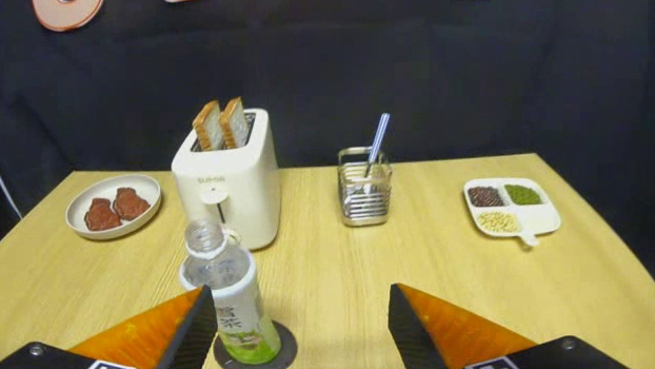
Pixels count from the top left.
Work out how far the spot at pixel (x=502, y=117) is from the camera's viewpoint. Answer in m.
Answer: 0.623
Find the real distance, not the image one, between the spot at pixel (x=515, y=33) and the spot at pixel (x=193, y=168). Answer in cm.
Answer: 60.7
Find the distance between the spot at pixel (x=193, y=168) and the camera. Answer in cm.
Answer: 37.9
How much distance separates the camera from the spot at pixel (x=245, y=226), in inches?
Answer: 16.9
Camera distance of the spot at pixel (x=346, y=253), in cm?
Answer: 45.8
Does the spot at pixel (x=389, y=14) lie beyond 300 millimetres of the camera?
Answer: yep
